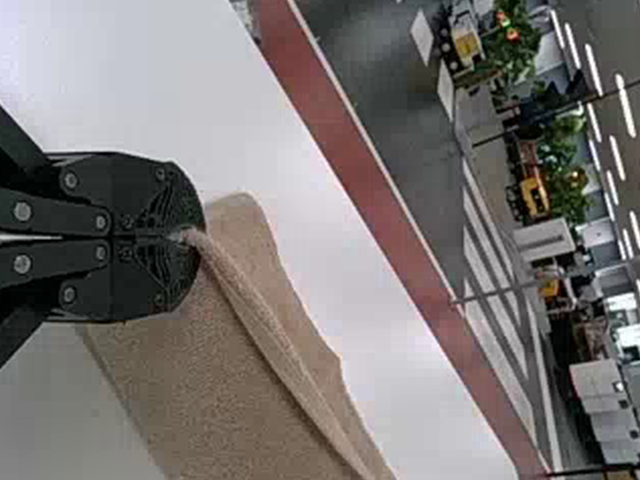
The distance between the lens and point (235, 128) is 17.5 inches.
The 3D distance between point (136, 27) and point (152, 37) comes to 0.6 inches.
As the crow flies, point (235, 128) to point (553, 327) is 404.6 inches.
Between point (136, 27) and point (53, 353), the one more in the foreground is point (53, 353).
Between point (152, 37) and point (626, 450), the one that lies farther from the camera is point (626, 450).
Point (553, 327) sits 359.0 inches from the camera.
